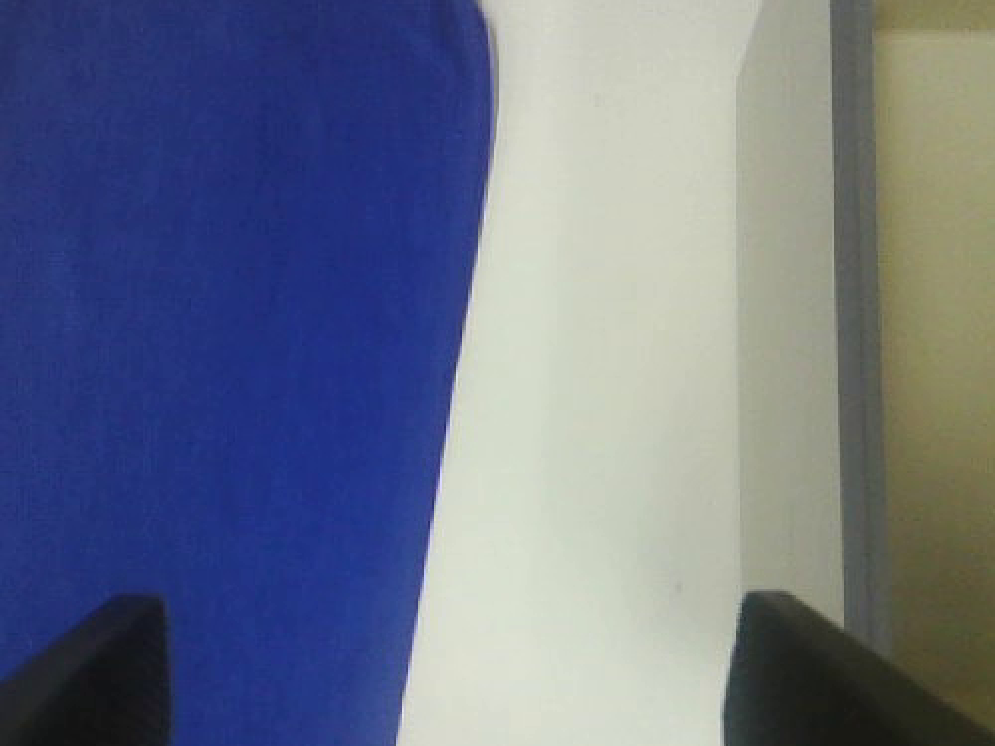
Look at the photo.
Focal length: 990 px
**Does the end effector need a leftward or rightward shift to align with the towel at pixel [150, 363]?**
For the towel at pixel [150, 363], it's left.

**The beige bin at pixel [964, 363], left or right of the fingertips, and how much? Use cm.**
I'd say 23.4 centimeters to the right.

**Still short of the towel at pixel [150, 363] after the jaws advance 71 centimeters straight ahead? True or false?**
False

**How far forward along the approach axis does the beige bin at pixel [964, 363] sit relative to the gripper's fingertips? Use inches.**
12.3 inches in the pointing direction.

